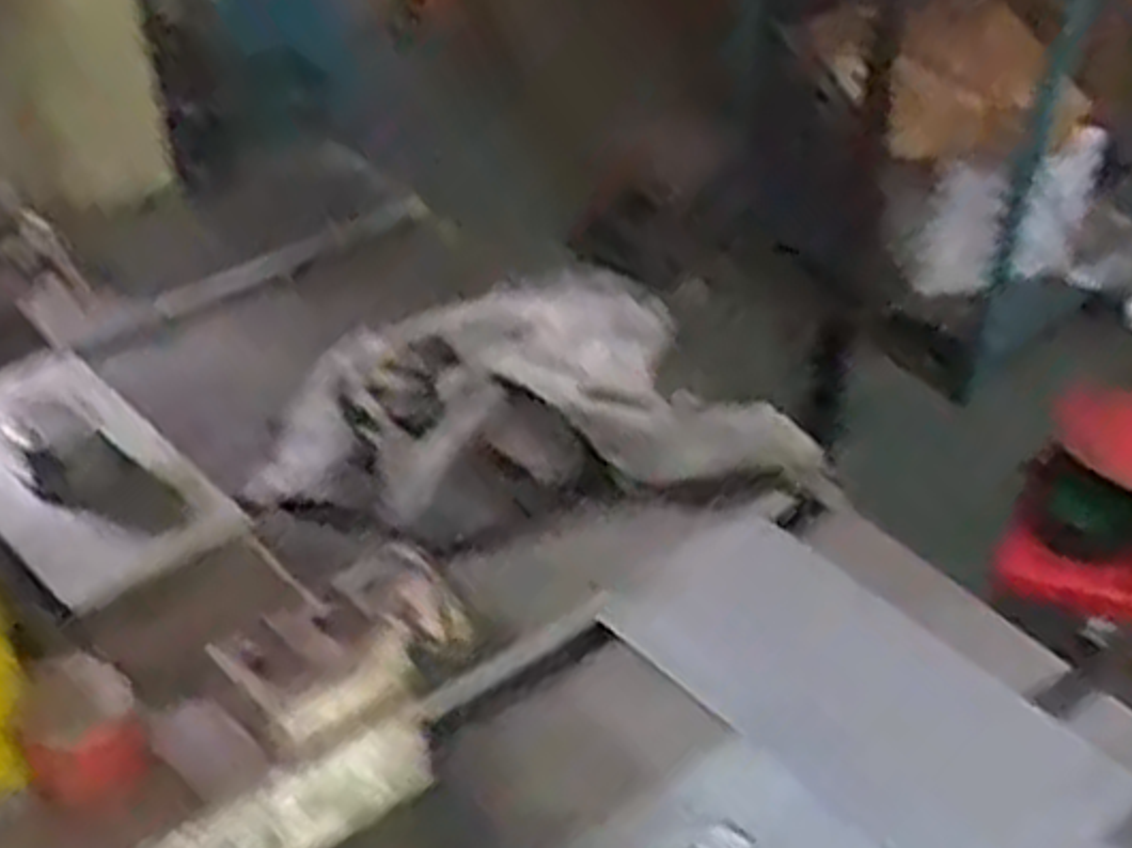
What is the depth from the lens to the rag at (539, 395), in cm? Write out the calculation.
Edge pixels: (238, 498), (796, 421)
Real size across the line of sight: about 31.5 cm
Size in the image = sqrt((796 - 238)^2 + (498 - 421)^2) = 563 px
Focal length: about 1540 px
Distance from the camera = focal length * real size / size in the image = 1540 * 31.5 / 563 = 86.2 cm
